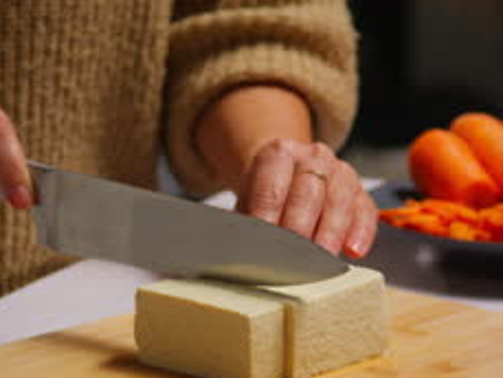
**Question:** Let me know the depth of the block of tofu near [211, 330]. Report lengths in m.
**Answer:** From where the picture was taken, the block of tofu near [211, 330] is about 1.38 m away.

**Question:** Determine whether the chef's knife near [163, 231] is positioned farther from the camera than point [181, 51].
**Answer:** nope

**Question:** Point [449, 273] — depth? Report lengths in m.
**Answer:** The range from the camera to point [449, 273] is 1.65 m.

**Question:** Now find how far the chef's knife near [163, 231] is from the block of tofu near [211, 330]. Report lengths in m.
**Answer:** The actual distance between the block of tofu near [211, 330] and the chef's knife near [163, 231] is close to 0.09 m.

**Question:** Give the depth of point [137, 238] relative to the camera. Report lengths in m.
**Answer:** In camera coordinates, point [137, 238] has a depth of 1.44 m.

